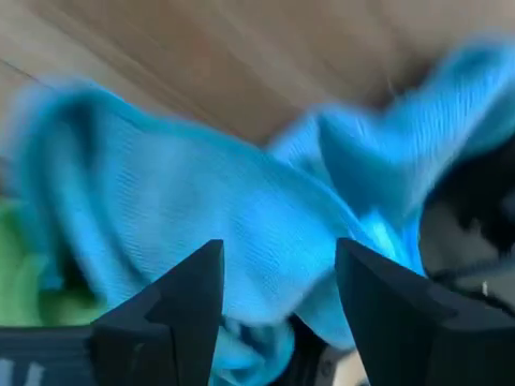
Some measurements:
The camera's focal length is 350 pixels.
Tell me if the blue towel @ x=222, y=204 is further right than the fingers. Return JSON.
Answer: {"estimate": false}
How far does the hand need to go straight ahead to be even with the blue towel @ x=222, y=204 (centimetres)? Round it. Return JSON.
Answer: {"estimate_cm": 4}
